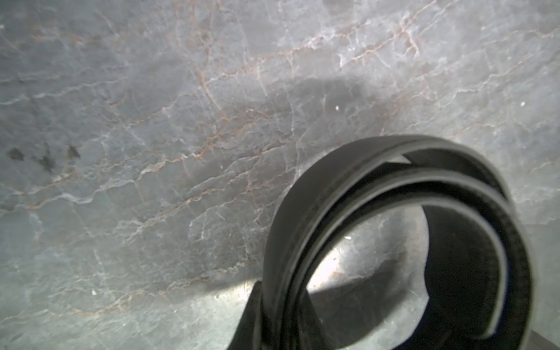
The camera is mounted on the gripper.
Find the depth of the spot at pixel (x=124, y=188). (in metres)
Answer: 0.094 metres
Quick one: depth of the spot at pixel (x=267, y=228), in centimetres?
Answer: 11.0 centimetres
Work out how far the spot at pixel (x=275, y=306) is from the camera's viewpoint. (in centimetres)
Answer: 6.9 centimetres
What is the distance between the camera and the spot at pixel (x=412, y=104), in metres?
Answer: 0.119 metres
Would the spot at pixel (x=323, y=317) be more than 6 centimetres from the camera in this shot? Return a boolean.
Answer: true
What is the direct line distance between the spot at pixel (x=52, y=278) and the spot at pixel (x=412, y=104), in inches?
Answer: 8.2 inches
